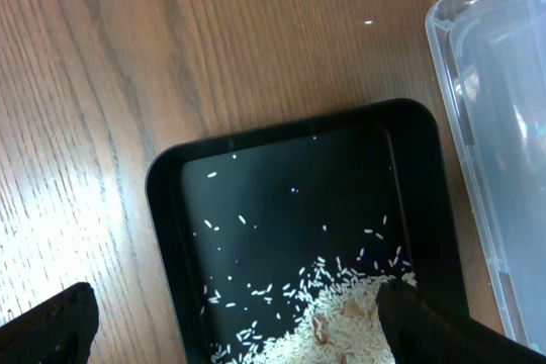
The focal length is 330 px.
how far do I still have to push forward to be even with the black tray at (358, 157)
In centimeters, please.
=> 15.8 centimeters
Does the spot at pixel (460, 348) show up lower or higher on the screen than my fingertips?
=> lower
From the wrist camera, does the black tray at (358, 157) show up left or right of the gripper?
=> right
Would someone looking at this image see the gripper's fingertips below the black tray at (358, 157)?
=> yes
